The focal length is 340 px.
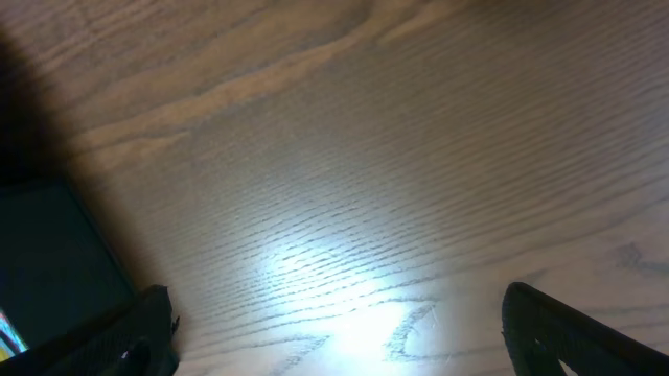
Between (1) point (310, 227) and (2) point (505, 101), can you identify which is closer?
(2) point (505, 101)

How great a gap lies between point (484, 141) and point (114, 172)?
258 mm

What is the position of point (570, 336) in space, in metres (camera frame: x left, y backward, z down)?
(-0.049, -0.069, 0.031)

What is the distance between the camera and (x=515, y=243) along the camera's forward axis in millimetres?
228

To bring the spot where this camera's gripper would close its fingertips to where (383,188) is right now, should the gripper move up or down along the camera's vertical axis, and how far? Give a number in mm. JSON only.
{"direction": "up", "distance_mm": 34}

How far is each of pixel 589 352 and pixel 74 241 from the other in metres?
0.284

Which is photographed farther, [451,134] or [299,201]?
[299,201]

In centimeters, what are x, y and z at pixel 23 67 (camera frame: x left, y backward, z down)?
(21.3, -23.3, -8.3)

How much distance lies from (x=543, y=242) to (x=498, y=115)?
0.092m

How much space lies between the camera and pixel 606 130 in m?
0.203

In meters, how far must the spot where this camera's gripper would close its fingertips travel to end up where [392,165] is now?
0.143

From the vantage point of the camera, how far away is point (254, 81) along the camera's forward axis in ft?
0.718

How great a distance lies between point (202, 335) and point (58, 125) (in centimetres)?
19.3

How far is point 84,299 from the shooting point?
0.223 meters

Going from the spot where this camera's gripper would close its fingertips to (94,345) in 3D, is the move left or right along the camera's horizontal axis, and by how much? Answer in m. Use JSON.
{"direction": "left", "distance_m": 0.046}

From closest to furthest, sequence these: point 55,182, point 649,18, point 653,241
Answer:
point 649,18
point 653,241
point 55,182

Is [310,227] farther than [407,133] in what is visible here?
Yes

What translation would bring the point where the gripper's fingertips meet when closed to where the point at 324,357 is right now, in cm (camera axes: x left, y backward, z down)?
(0.5, -17.4, 10.2)

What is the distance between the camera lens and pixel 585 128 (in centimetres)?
20.4

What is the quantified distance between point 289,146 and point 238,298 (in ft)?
0.416

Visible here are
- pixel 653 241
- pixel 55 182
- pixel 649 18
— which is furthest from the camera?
pixel 55 182

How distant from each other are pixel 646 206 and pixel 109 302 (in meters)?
0.364

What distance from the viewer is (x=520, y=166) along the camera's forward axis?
21.4 cm

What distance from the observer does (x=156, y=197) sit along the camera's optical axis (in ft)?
0.814

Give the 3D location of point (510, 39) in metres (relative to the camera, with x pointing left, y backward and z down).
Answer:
(-0.105, -0.196, -0.086)

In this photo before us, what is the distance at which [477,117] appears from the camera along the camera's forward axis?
0.210 metres

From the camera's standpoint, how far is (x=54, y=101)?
0.237m
